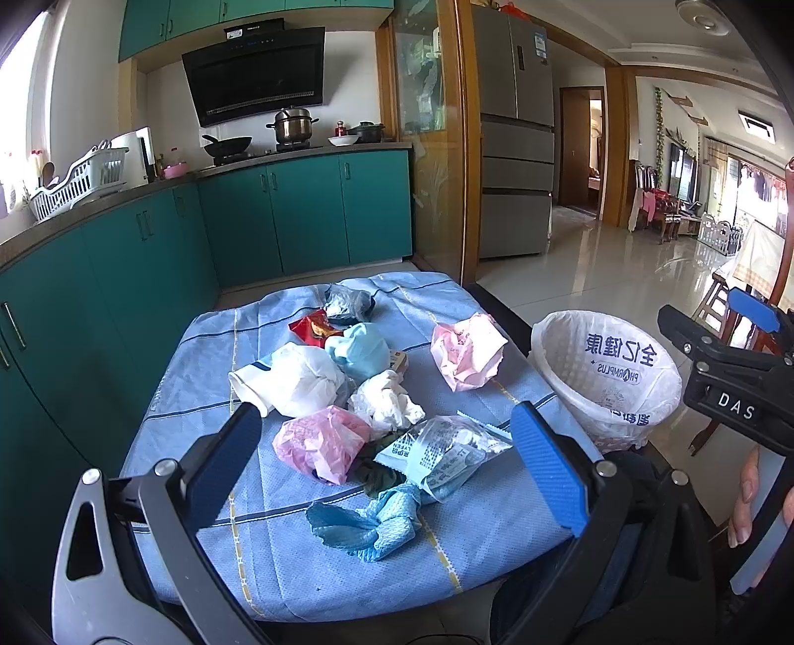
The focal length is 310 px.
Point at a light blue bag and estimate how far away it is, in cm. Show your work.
Position in the image: (360, 350)
Opposite edges: (337, 365), (385, 338)
Size in pixels = sqrt((385 - 337)^2 + (365 - 338)^2) = 55 px
Physical size ≈ 5.8 cm
Depth = focal length * physical size / size in pixels = 310 * 5.8 / 55 = 32.7 cm
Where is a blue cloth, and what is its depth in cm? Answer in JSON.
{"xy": [278, 561], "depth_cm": 18.1}
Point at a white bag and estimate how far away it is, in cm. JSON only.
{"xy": [303, 380], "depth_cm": 28.1}
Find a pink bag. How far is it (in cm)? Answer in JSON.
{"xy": [320, 442], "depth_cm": 22.9}
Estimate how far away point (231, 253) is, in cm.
167.3
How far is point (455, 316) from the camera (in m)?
0.49
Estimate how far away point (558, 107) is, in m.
3.31
